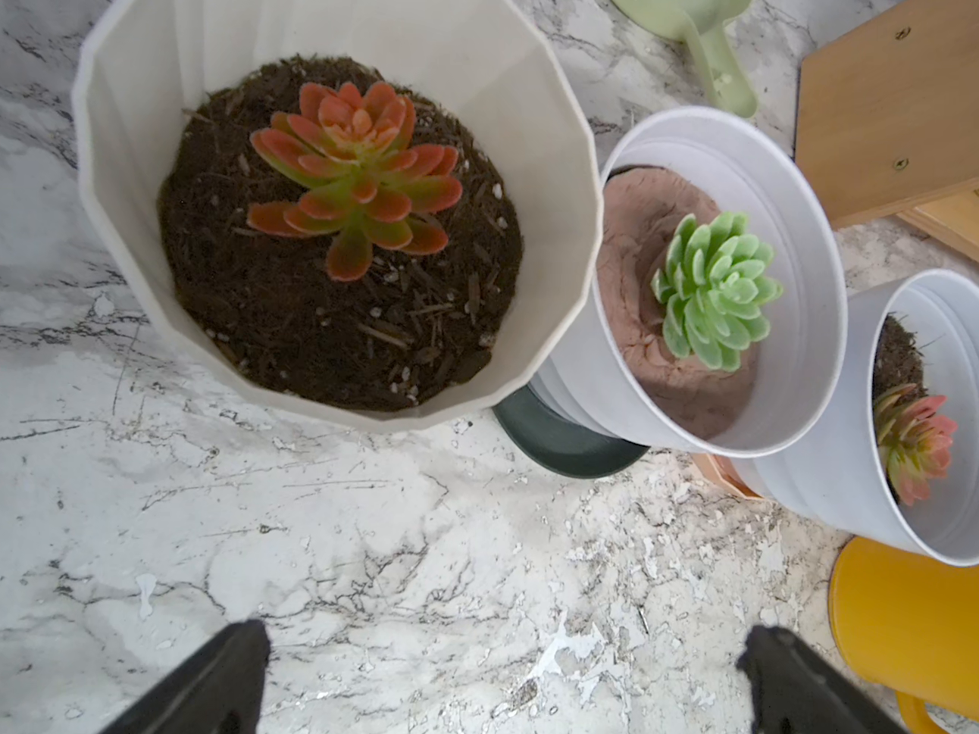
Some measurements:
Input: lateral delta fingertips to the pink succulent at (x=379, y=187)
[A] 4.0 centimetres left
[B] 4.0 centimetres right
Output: A
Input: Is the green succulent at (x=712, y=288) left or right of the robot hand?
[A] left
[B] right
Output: B
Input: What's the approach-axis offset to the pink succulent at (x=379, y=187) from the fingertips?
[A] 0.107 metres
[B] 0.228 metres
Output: A
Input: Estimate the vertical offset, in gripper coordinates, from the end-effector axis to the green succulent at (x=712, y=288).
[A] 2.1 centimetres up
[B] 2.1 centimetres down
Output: A
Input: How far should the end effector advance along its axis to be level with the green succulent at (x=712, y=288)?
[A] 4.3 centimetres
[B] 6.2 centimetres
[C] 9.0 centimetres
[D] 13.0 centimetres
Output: D
